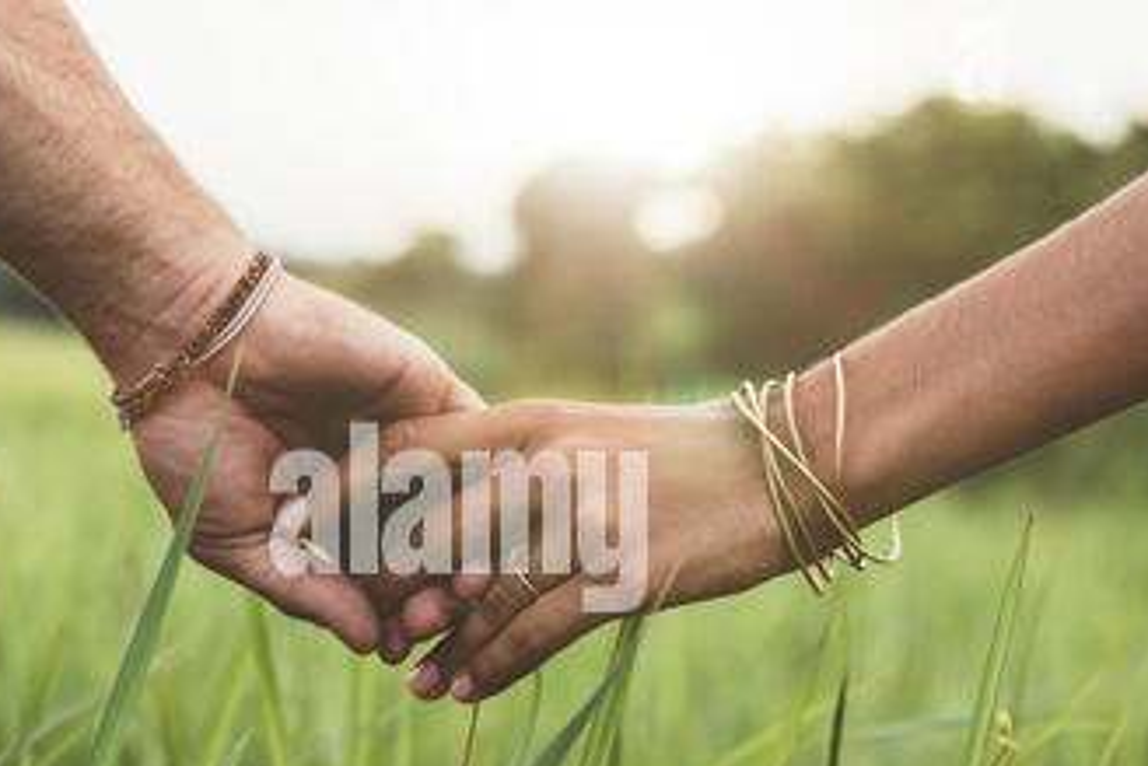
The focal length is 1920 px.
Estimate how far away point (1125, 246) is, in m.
0.542
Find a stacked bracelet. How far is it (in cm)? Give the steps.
Position in the image: (820, 491)
Endpoints: (768, 383), (834, 575)
Apparent size = sqrt((834 - 768)^2 + (575 - 383)^2) = 203 px
True size: about 6.3 cm
Depth = focal length * true size / apparent size = 1920 * 6.3 / 203 = 59.6 cm
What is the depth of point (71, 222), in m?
0.598
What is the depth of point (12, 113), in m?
0.570
